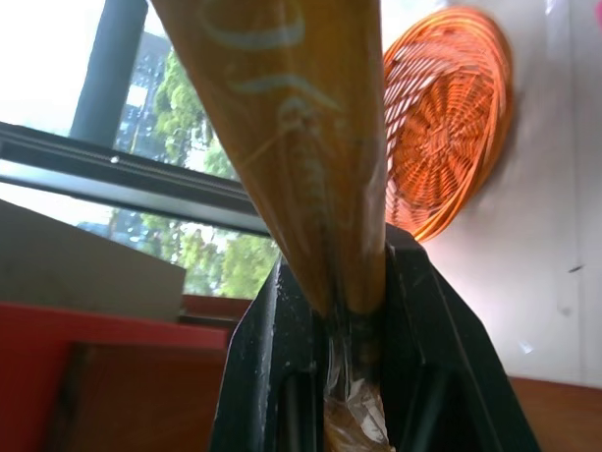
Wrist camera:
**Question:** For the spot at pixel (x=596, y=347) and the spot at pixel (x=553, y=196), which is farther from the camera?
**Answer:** the spot at pixel (x=553, y=196)

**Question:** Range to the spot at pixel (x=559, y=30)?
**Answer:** 312 mm

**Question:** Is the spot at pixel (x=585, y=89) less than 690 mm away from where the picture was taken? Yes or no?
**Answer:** yes

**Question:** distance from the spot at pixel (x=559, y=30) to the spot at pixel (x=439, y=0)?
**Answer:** 171 mm

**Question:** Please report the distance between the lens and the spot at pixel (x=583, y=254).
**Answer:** 268 mm

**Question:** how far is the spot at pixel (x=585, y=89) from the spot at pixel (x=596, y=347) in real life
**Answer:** 192 mm

